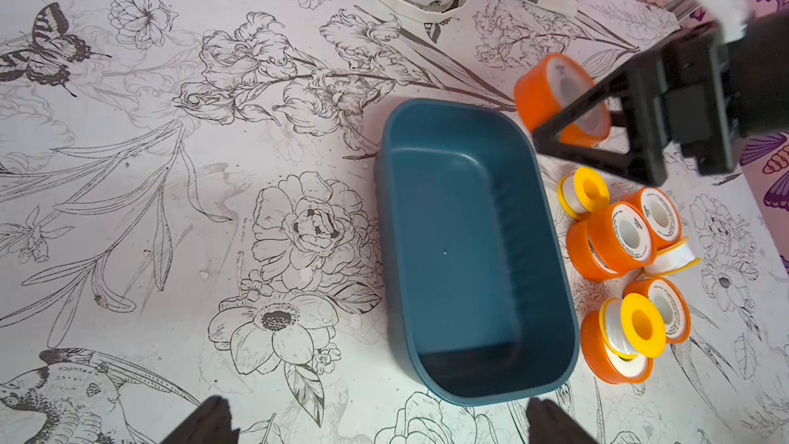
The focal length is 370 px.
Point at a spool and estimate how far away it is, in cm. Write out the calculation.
Pixel: (658, 289)
Opposite edges: (641, 280), (689, 334)
Size in pixels = √((689 − 641)² + (334 − 280)²) = 72 px
True size ≈ 7.7 cm
Depth = focal length × true size / size in pixels = 370 × 7.7 / 72 = 39.6 cm
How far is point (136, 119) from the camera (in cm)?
31.4
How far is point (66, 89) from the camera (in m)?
0.303
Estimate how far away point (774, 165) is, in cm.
63.0
